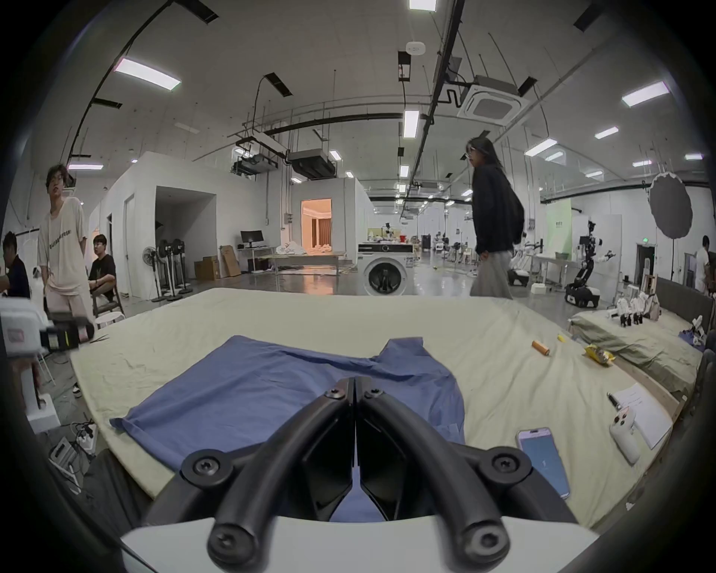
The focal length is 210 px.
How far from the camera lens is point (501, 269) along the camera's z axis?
132.5cm

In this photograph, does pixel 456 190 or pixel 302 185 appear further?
pixel 456 190

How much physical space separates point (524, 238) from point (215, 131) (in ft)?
33.58

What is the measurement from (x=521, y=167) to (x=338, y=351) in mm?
8186

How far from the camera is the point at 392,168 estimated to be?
8.19 metres

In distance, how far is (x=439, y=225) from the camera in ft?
26.49

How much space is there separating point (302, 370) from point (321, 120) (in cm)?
543.2

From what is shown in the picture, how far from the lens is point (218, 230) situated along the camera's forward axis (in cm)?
493.2

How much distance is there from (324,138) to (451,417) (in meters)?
9.46

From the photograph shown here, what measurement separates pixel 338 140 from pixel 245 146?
4043 millimetres

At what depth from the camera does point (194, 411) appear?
295 millimetres

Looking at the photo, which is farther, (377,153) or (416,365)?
(377,153)

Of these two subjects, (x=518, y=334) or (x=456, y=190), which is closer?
(x=518, y=334)

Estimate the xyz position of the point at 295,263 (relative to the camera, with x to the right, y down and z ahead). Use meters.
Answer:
(-0.724, -0.268, 2.350)

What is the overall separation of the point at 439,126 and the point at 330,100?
4.06 metres

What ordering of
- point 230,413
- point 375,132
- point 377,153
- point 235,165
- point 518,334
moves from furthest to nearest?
point 377,153 > point 375,132 > point 235,165 > point 518,334 > point 230,413

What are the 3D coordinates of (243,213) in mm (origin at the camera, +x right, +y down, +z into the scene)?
(-3608, -2321, 5795)

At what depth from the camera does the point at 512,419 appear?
0.28 meters

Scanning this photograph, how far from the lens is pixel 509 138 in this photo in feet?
15.76

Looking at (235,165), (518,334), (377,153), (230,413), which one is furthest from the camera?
(377,153)

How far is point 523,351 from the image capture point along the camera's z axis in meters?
0.50

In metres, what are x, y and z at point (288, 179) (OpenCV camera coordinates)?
(-2.493, -3.814, 6.691)

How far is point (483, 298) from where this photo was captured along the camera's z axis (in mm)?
1075
